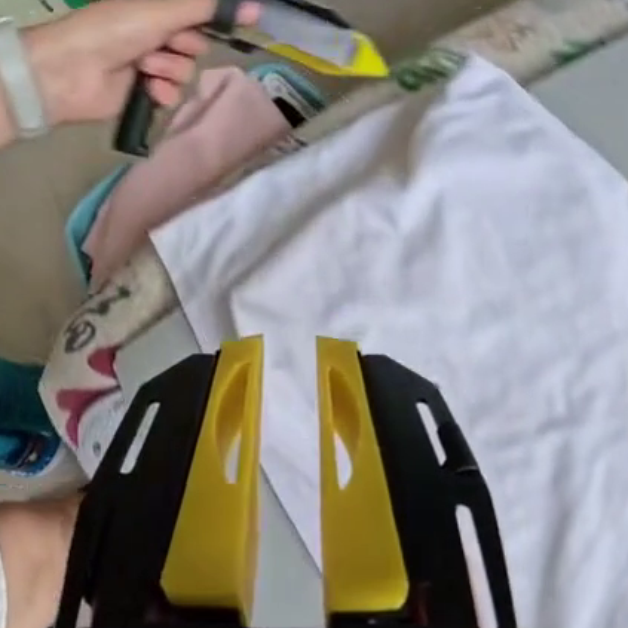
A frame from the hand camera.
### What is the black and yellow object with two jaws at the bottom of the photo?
A gripper

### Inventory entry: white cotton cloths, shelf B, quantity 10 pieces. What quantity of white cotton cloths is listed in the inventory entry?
The entry lists 10 pieces.

### Nearer to camera: the spot seen at (x=544, y=342), or the surface at (x=177, y=351)?
Measured from the camera, the closer of the spot seen at (x=544, y=342) and the surface at (x=177, y=351) is the spot seen at (x=544, y=342).

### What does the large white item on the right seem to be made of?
It seems to be made of soft woven fabric.

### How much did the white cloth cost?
Can't tell from the photo

### Distance of the surface at (x=576, y=299) from the lens in centimetres?
The distance between the lens and the surface at (x=576, y=299) is 27.1 centimeters.

### Estimate how far from the lens the surface at (x=147, y=208) is. In centimetres, please.
The camera is separated from the surface at (x=147, y=208) by 59.2 centimeters.

